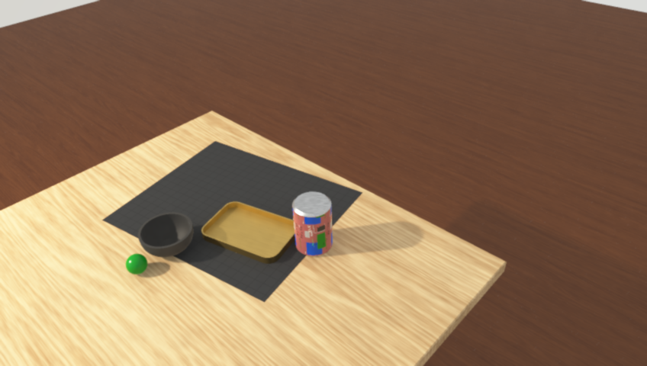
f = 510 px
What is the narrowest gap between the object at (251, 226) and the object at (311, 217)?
0.5 centimetres

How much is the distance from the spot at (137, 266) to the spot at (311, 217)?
34.0 centimetres

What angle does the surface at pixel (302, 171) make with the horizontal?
1°

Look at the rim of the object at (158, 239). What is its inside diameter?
9.6 centimetres

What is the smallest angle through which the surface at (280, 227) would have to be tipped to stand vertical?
90°

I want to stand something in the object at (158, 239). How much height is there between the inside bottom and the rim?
4.5 centimetres

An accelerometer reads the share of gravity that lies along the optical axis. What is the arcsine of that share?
37°

